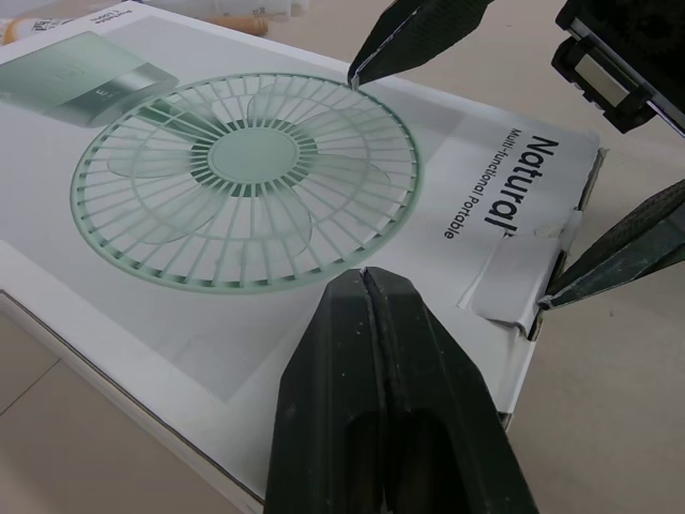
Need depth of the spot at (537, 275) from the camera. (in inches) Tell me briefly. The camera is separated from the spot at (537, 275) by 4.3 inches.
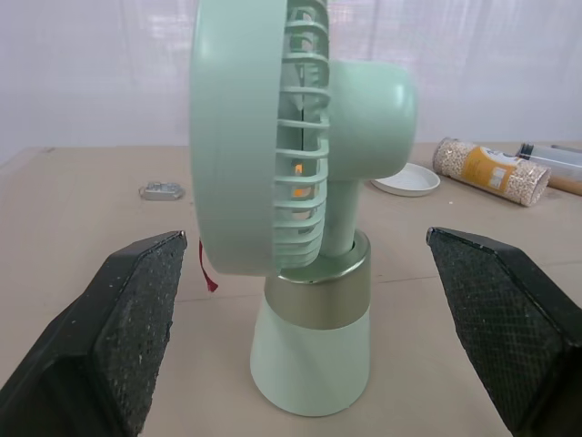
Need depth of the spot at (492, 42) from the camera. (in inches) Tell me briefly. The camera is separated from the spot at (492, 42) by 30.3 inches.
